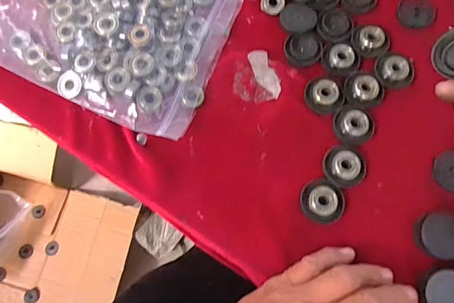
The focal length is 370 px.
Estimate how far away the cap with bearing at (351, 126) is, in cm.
30.8
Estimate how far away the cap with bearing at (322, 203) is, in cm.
29.0
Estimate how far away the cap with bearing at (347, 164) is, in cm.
29.9
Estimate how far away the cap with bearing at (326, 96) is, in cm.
31.4
